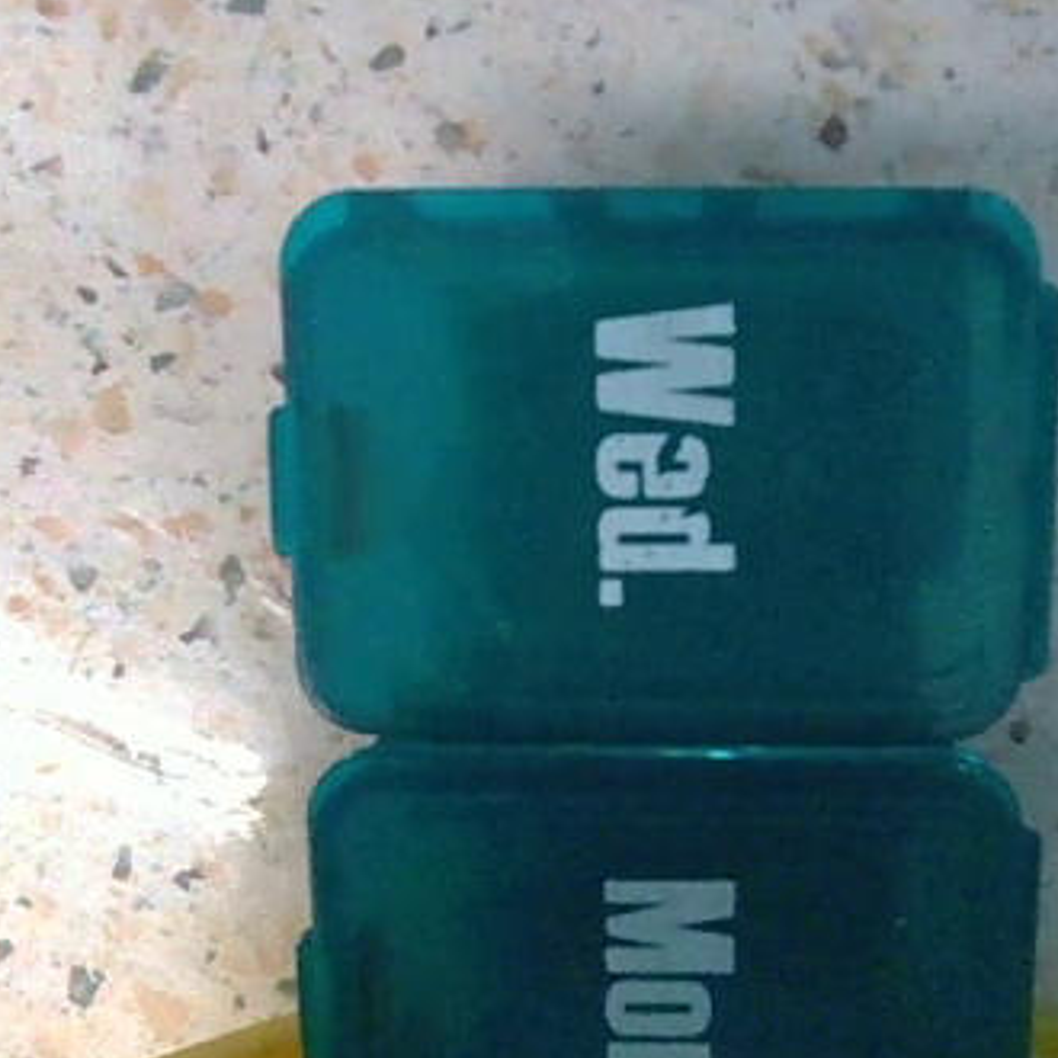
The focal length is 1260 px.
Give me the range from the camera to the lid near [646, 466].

The depth is 7 centimeters.

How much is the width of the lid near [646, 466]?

I'd estimate 3 centimeters.

